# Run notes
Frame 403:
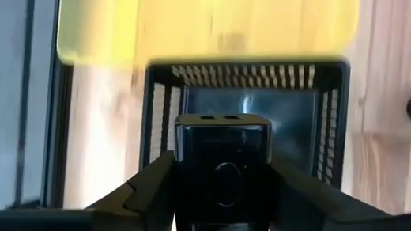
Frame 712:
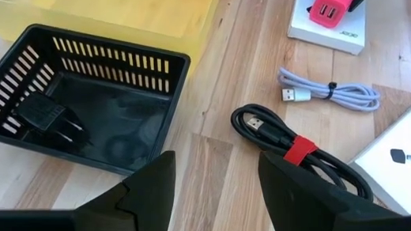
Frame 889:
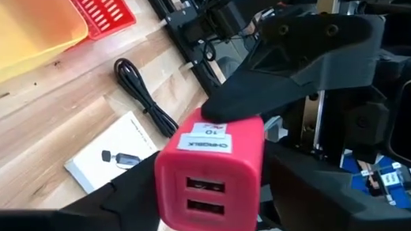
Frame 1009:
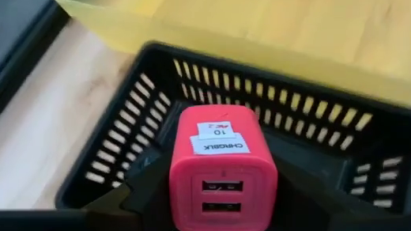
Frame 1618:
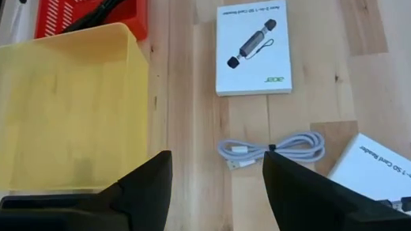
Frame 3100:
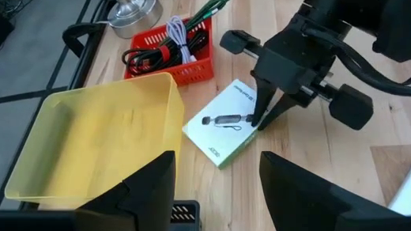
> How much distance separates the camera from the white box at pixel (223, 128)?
About 14.4 inches.
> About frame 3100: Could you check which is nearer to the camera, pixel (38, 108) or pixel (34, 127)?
Pixel (34, 127).
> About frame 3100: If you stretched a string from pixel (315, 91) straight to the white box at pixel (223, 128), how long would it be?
About 5.3 inches.
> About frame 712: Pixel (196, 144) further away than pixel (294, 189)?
Yes.
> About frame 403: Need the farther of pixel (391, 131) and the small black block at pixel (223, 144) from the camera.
Pixel (391, 131).
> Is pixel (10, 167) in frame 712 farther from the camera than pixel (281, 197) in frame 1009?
Yes.
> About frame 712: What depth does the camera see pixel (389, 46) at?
About 12.5 inches.
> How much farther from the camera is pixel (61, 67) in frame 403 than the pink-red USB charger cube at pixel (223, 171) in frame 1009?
9.4 inches.
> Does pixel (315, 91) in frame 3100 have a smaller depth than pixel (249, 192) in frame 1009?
No.
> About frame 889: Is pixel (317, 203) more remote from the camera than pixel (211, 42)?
No.
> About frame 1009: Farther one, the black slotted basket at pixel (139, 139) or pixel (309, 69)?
The black slotted basket at pixel (139, 139).
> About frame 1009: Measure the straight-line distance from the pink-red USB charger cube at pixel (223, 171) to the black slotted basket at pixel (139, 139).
About 4.4 inches.
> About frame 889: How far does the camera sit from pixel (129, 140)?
About 12.4 inches.
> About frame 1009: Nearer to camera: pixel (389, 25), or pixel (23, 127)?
Pixel (389, 25).
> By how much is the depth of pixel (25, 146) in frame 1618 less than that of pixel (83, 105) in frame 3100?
3.9 inches.
